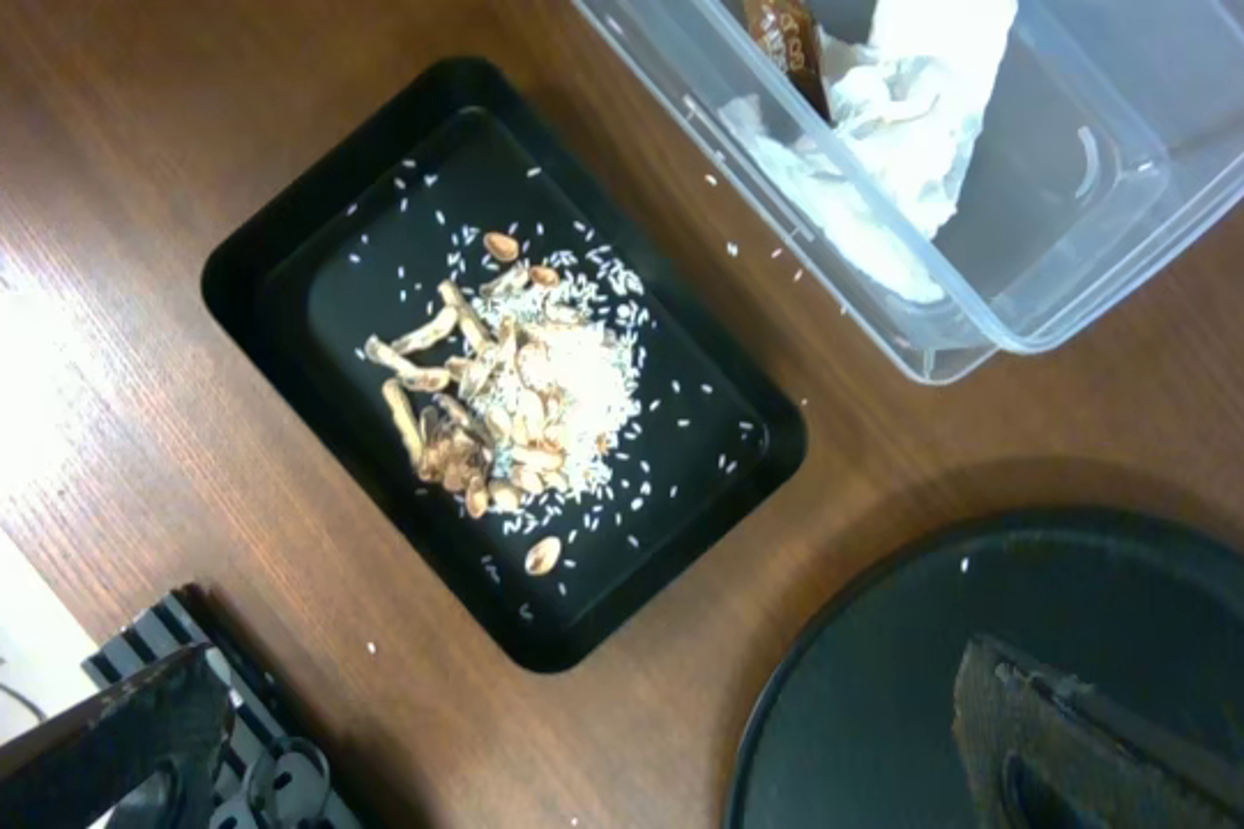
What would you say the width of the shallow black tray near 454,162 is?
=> Around 276 mm, I'd say.
